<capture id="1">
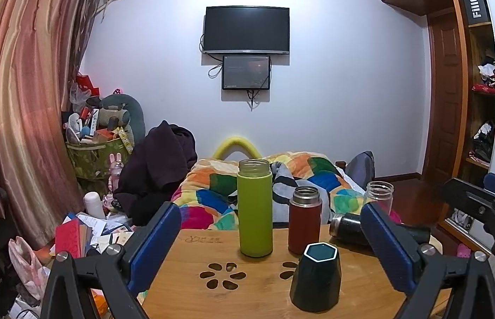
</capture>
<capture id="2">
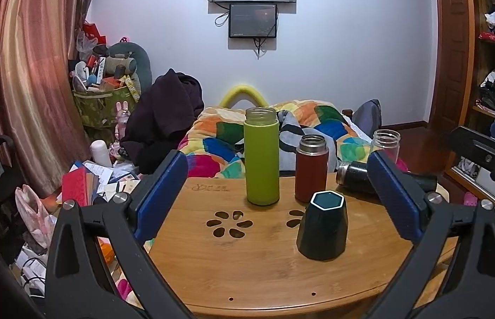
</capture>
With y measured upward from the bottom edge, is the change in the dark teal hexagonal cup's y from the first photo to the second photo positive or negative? Positive.
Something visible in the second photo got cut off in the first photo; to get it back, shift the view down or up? Down.
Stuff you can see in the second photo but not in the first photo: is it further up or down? Down.
